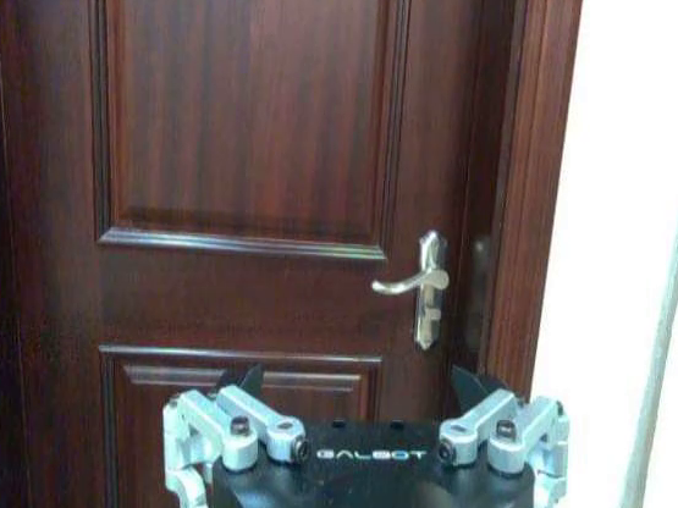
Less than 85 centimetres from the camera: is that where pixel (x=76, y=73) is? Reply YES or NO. YES
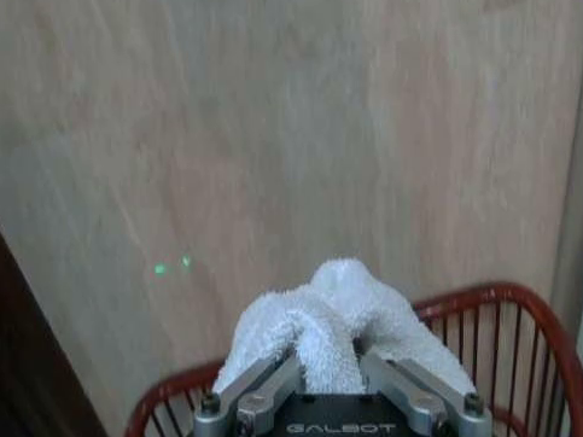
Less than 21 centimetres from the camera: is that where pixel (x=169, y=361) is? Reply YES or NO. NO
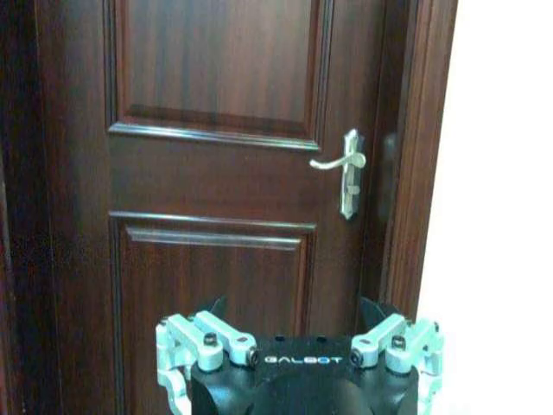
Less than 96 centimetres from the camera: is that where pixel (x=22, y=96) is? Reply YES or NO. YES
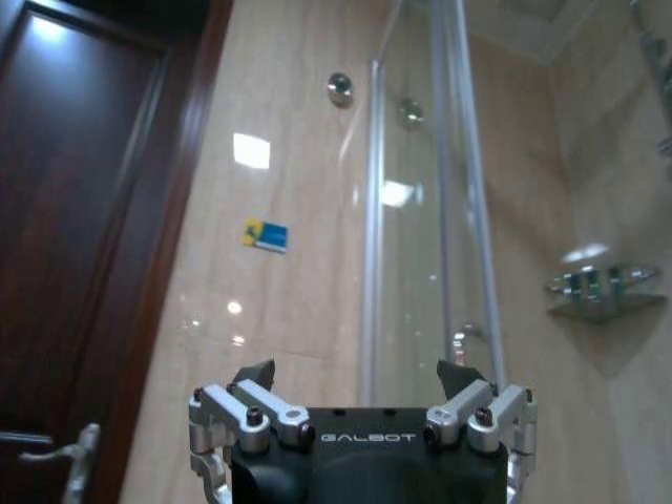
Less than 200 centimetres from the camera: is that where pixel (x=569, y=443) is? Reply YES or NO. YES
